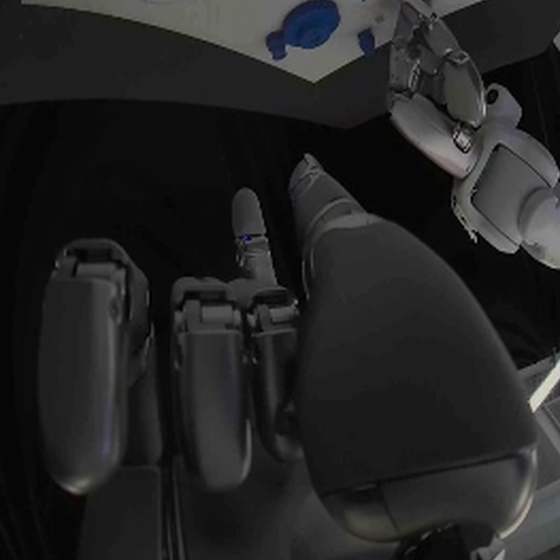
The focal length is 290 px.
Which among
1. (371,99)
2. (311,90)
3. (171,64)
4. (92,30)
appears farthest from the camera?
(371,99)

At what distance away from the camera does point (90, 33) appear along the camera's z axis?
16.9cm

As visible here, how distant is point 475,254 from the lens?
3.299 feet

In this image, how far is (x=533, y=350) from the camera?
3.374 ft

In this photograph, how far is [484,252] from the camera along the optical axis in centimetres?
99.6

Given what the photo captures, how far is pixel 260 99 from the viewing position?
443 mm

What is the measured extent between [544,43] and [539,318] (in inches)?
42.06

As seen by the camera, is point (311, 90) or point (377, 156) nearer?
point (311, 90)

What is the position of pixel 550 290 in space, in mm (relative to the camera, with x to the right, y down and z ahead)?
(1245, 68, 949)

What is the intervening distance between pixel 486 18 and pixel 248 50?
36.2 centimetres

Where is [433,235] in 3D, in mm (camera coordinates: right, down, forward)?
(610, -138, 1028)

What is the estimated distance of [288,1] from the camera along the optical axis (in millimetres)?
215

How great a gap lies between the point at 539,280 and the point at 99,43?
1.547 metres

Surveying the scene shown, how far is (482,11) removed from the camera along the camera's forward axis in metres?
0.264

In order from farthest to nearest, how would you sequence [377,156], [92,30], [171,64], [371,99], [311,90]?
1. [377,156]
2. [371,99]
3. [311,90]
4. [171,64]
5. [92,30]

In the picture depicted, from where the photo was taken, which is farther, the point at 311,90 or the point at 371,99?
the point at 371,99

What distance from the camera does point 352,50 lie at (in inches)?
13.52

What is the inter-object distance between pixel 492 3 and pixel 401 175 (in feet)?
2.596

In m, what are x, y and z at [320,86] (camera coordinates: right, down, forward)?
(0.067, -0.276, 0.459)

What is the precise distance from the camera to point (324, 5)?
0.223 metres

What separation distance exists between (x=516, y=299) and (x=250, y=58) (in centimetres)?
132.7

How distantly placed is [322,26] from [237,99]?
0.203 m
